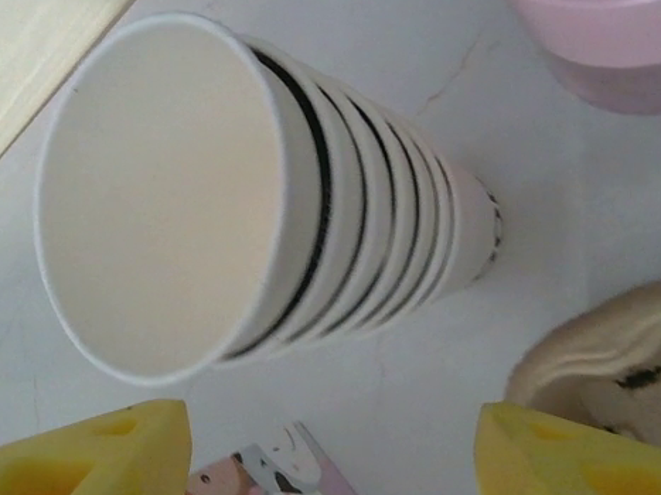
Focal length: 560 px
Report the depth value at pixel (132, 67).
about 5.8 inches
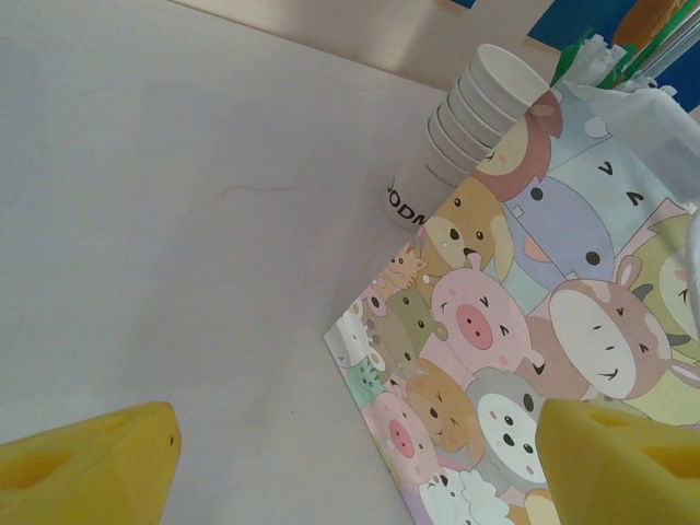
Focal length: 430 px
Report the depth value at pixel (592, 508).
about 2.9 inches
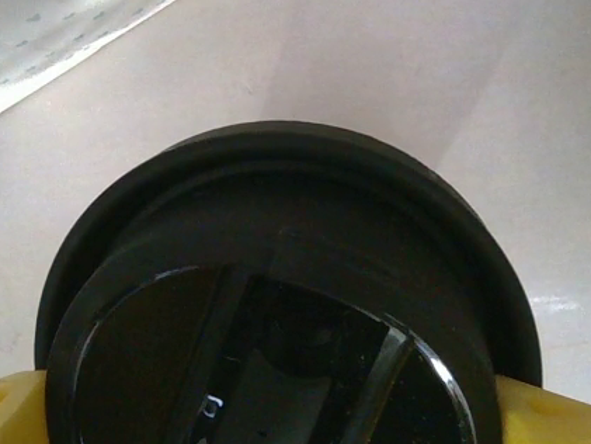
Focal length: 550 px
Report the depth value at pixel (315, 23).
about 7.1 inches
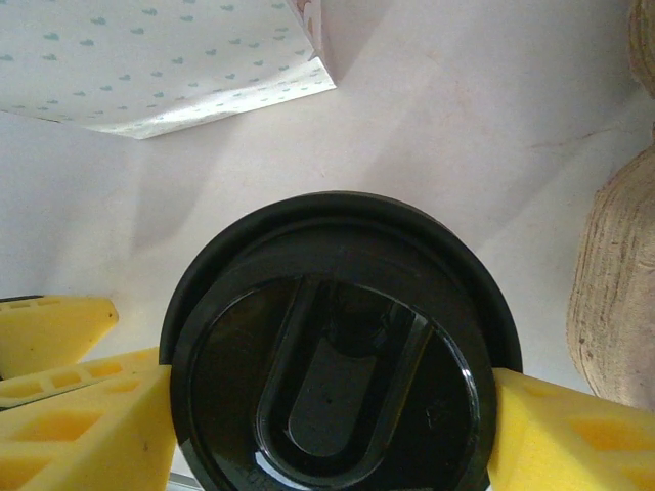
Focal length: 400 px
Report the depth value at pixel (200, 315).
about 3.2 inches
